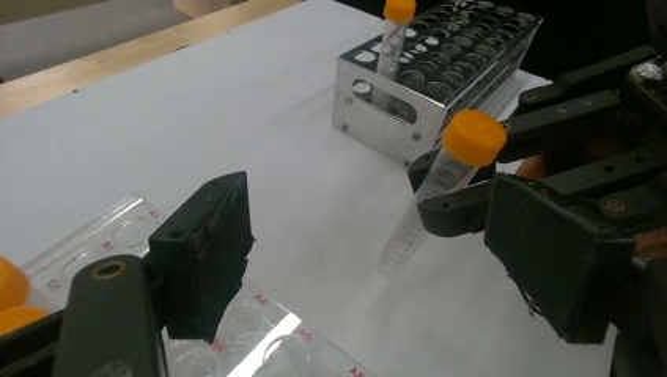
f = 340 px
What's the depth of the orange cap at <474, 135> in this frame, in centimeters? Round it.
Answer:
Its depth is about 12 cm.
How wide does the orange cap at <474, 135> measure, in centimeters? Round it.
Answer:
About 2 cm.
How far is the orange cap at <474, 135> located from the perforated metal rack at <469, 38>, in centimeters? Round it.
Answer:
Straight line: 25 cm.
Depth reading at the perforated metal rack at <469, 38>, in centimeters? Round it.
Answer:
It's roughly 33 cm from the lens.
